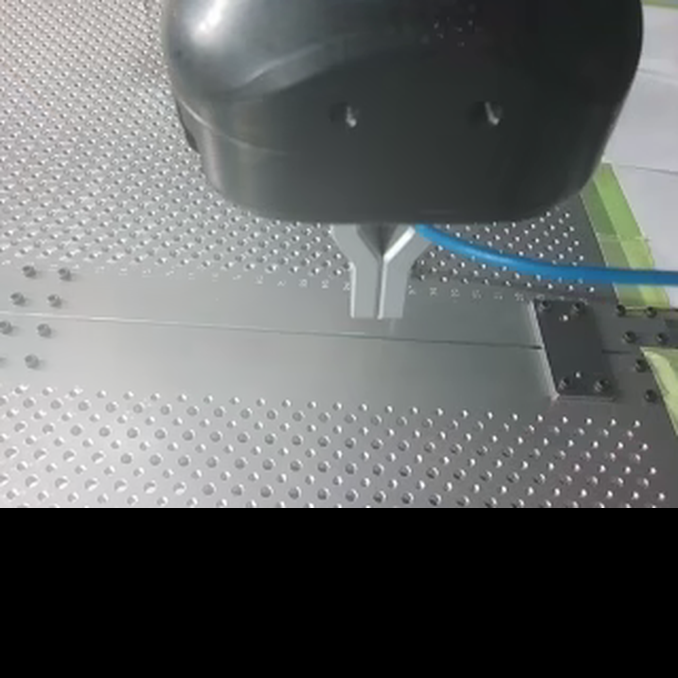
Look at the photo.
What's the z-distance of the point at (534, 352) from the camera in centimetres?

around 55.4 centimeters

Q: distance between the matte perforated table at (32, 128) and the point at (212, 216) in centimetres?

around 23.4 centimeters

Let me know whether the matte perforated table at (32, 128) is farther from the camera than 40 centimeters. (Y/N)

Y

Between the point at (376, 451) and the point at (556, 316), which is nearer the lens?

the point at (376, 451)

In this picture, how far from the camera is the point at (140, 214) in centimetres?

around 61.8 centimeters

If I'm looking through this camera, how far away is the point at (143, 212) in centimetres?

around 62.0 centimeters

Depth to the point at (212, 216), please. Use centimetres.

around 62.7 centimeters

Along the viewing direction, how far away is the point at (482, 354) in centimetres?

around 54.7 centimeters

